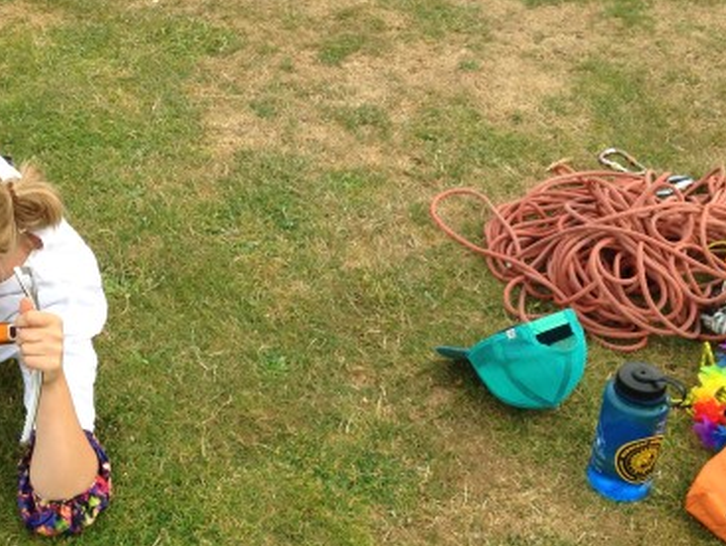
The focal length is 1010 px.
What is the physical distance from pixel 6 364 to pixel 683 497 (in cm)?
197

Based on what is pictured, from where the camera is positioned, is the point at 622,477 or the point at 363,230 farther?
the point at 363,230

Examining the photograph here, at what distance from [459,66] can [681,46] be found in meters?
1.10

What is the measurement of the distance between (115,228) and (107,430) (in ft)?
3.03

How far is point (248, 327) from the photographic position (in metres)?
3.15

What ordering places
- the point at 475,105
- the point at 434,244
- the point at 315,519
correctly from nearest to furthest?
the point at 315,519 < the point at 434,244 < the point at 475,105

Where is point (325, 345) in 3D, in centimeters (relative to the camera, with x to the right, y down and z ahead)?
(-12, 22, 311)

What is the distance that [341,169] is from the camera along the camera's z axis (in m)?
3.84

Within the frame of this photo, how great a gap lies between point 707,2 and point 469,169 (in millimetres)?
2100

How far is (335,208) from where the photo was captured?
364 cm

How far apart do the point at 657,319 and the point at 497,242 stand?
59 cm

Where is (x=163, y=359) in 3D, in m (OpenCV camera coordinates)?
(-0.61, 0.26, 3.02)

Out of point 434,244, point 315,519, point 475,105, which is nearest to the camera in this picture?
point 315,519

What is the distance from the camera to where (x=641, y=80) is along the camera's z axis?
4527mm

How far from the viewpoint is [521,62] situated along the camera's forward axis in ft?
15.1

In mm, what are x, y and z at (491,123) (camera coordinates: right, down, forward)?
(526, -614, 4162)

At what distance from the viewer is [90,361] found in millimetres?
2693

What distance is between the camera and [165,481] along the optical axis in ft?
8.76

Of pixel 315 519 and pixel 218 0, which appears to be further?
pixel 218 0

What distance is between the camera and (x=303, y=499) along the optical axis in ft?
8.71

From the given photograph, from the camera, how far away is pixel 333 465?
2.75 meters

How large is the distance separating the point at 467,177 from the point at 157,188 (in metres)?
1.17

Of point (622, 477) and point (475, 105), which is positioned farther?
point (475, 105)
